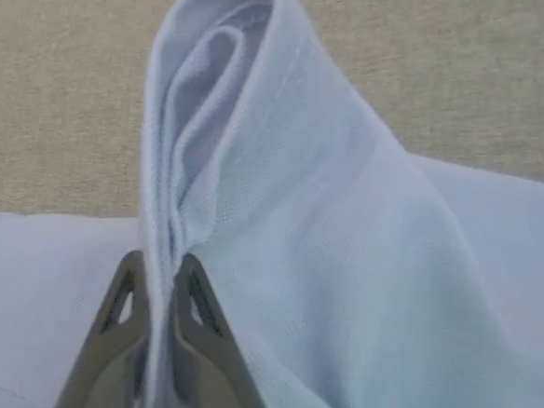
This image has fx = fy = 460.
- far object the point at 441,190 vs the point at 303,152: The point at 441,190.
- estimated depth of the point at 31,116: 23.2 cm.
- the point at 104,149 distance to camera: 21.1 cm.
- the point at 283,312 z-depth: 13.4 cm.
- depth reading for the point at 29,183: 21.7 cm.
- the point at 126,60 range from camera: 22.7 cm.
